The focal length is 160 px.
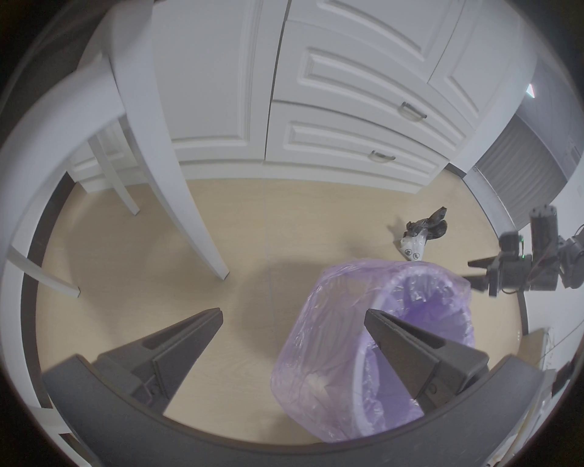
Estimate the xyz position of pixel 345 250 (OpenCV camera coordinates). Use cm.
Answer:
(15.5, 4.7, 44.9)

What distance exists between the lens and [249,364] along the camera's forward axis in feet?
0.862

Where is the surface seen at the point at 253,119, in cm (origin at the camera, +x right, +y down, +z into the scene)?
(-9.7, -28.8, 33.3)

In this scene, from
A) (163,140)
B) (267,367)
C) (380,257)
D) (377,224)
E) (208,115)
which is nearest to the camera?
(163,140)

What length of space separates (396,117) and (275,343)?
2.203 ft

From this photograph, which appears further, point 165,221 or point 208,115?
point 165,221

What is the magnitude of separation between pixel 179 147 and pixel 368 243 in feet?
2.094

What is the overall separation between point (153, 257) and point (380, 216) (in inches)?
29.48

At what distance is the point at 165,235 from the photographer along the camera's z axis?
362 millimetres

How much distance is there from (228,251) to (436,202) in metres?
1.129

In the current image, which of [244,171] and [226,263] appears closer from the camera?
[226,263]

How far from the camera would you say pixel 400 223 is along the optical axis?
0.563 m

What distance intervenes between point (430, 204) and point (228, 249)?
1030 millimetres

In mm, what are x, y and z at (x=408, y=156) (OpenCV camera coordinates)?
(442, -298, 479)

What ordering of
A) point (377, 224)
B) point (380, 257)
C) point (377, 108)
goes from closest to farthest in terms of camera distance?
point (377, 108) < point (380, 257) < point (377, 224)

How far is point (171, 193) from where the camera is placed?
0.373ft

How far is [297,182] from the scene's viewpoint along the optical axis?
1.806 ft

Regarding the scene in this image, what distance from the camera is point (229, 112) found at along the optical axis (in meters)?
0.306

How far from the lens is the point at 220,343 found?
0.897ft

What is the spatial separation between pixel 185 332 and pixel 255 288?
0.305 m

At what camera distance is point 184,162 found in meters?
0.398

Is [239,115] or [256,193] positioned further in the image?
[256,193]

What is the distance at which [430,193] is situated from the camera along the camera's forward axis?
0.785m
